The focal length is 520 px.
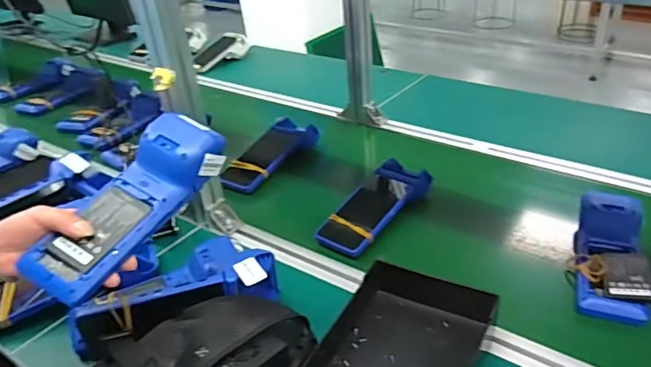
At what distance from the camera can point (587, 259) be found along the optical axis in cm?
66.5

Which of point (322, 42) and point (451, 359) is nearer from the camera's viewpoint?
point (451, 359)

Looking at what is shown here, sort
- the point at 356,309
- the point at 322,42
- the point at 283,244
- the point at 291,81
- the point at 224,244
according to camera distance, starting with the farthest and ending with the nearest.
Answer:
the point at 322,42 → the point at 291,81 → the point at 283,244 → the point at 224,244 → the point at 356,309

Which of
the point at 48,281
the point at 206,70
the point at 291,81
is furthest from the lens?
the point at 291,81

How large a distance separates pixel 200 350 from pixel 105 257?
136 mm

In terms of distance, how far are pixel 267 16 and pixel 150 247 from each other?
2.027 meters

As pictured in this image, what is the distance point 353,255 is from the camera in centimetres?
73.5

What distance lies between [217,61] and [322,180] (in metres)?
0.657

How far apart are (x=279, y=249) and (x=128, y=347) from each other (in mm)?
287

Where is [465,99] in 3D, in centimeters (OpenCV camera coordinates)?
(35.7, -21.4, 128.9)

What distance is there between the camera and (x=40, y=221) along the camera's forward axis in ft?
1.727

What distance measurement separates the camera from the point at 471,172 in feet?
3.621

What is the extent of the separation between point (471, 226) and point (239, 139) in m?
0.640

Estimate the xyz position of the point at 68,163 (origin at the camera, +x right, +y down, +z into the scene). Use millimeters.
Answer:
(-421, -33, 888)

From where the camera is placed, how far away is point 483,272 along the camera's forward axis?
73.5 cm

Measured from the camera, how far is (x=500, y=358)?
559mm

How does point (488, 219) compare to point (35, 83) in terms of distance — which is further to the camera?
point (35, 83)

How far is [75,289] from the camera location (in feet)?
1.640

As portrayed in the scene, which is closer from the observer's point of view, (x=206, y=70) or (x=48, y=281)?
(x=48, y=281)

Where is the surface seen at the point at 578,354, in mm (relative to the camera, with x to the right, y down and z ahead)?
(295, 199, 578)

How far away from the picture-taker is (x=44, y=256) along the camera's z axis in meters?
0.519

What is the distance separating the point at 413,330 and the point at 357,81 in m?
0.621

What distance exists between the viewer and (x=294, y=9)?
2382 millimetres
